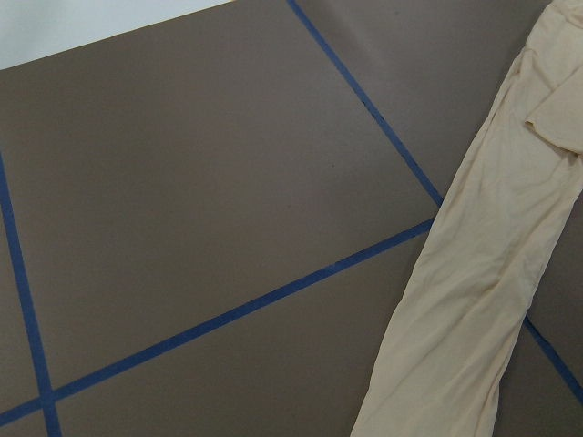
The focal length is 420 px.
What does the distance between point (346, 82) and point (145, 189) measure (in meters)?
0.267

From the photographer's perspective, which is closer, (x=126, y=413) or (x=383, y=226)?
(x=126, y=413)

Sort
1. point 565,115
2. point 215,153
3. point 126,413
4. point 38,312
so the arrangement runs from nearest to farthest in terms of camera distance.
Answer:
1. point 126,413
2. point 38,312
3. point 215,153
4. point 565,115

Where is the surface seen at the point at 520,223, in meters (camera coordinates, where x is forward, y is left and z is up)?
(0.427, -0.231, -0.003)

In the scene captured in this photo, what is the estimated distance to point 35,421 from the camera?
34.2 cm

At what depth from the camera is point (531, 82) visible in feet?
1.698

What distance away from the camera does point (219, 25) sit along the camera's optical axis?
554mm

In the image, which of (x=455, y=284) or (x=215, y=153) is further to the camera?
(x=215, y=153)

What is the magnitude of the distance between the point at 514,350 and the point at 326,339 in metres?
0.166

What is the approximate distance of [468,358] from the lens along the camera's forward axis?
1.205ft

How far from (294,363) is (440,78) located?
0.379 m

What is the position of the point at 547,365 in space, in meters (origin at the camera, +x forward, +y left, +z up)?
(0.367, -0.223, -0.126)

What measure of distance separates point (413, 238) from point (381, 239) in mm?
32

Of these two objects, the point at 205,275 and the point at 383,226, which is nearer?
the point at 205,275

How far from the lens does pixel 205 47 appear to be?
0.535 m

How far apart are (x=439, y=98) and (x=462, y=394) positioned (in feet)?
1.080

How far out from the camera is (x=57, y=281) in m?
0.396

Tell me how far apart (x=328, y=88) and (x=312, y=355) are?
31.0 cm

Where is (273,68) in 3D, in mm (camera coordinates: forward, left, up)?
(521, 22, 187)

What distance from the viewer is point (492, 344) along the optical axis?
0.372 meters

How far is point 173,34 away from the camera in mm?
547

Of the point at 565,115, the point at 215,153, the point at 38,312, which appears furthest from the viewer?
the point at 565,115

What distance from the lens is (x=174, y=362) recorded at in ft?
1.199
